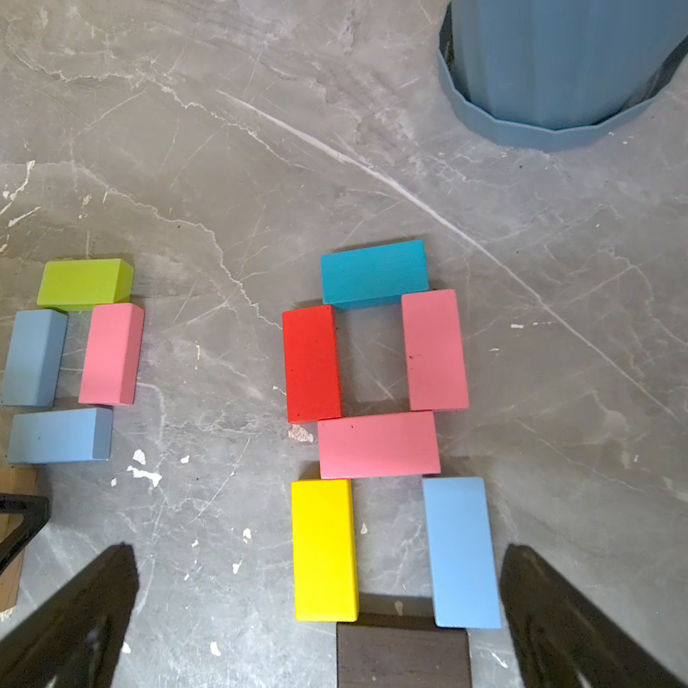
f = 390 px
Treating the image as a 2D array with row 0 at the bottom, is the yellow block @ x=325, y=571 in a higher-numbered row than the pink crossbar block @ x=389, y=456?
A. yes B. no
B
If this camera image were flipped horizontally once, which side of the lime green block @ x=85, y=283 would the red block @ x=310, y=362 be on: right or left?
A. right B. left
B
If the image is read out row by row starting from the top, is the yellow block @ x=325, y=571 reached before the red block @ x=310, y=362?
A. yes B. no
B
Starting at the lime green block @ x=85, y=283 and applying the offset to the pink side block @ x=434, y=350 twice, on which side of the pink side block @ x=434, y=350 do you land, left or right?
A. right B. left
A
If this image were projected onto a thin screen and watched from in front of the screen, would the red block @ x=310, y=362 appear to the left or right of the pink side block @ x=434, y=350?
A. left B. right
A
